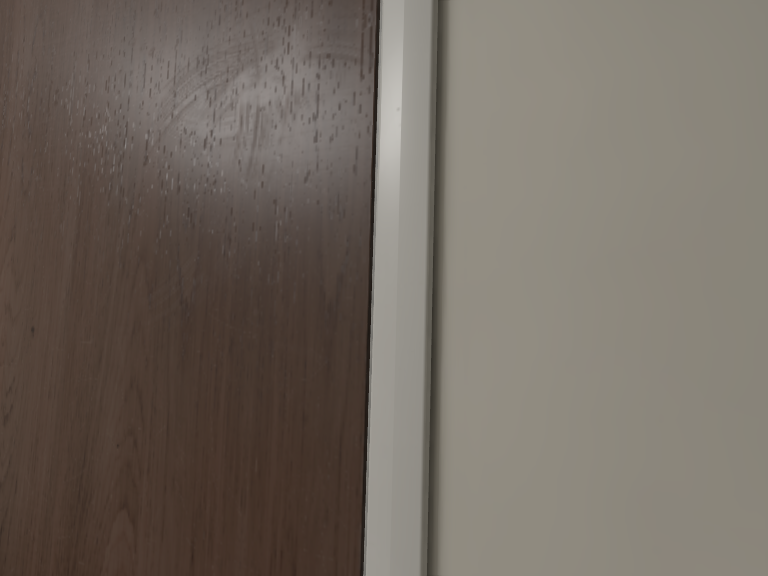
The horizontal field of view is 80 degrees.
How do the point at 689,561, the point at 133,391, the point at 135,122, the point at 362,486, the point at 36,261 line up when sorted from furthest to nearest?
the point at 36,261, the point at 135,122, the point at 133,391, the point at 362,486, the point at 689,561

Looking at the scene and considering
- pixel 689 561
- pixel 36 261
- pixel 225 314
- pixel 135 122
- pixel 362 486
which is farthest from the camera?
pixel 36 261

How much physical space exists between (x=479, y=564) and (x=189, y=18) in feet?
2.067

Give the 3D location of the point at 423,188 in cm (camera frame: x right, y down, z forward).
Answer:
(3.3, -8.4, 38.5)

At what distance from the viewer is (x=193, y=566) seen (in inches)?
18.26

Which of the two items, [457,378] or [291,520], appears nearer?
[457,378]

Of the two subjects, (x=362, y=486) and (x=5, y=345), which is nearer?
(x=362, y=486)

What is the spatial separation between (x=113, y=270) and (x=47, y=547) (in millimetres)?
342

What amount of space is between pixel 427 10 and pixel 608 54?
0.155 metres

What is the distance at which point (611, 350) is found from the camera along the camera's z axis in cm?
33.4

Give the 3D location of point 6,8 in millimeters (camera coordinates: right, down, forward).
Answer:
(-556, -411, 673)

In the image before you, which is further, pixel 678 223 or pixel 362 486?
pixel 362 486

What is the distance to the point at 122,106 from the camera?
1.835ft

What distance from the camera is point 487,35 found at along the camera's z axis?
0.389 metres

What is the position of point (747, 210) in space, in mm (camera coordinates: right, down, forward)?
(246, -53, 310)

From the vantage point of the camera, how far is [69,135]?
594 millimetres

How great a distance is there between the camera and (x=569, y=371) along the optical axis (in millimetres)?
344

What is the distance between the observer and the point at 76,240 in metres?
0.572

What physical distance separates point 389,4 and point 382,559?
1.577 feet

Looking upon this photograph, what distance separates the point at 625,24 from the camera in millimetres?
348

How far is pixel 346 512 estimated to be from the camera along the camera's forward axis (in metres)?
0.405

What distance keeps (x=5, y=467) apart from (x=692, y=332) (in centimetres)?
77.9

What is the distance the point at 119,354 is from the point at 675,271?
0.558 m
